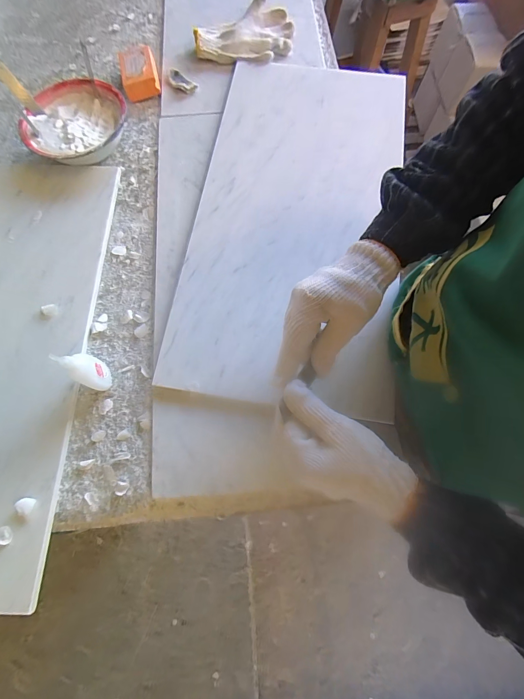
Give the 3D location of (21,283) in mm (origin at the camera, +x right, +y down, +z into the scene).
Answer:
(-341, -94, 433)

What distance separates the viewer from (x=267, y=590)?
0.999 metres

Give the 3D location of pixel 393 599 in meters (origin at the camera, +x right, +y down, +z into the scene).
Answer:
(0.431, 0.816, 1.001)

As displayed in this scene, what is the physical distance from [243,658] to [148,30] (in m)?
1.630

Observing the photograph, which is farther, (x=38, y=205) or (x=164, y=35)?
(x=164, y=35)

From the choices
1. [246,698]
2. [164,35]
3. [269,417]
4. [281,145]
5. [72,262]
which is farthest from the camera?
[246,698]

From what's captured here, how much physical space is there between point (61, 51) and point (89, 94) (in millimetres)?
196

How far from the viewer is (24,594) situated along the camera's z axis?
327 millimetres

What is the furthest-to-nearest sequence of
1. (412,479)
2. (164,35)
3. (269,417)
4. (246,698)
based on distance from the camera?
(246,698)
(164,35)
(269,417)
(412,479)

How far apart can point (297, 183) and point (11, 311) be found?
1.491 ft

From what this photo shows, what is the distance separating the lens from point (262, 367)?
397 millimetres

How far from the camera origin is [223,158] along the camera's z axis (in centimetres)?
48.7

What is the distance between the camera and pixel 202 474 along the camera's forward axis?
0.369m

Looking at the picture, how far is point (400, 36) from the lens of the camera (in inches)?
57.64

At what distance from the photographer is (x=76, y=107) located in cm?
50.2

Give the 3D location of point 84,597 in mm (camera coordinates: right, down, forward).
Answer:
(-572, 799, 985)

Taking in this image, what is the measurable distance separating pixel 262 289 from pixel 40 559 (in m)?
0.409

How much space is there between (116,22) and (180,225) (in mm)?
506

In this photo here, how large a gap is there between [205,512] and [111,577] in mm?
935

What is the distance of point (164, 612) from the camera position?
967mm

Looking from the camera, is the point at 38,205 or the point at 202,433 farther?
the point at 38,205

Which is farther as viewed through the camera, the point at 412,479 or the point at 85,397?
the point at 85,397

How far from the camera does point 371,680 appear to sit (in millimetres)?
917
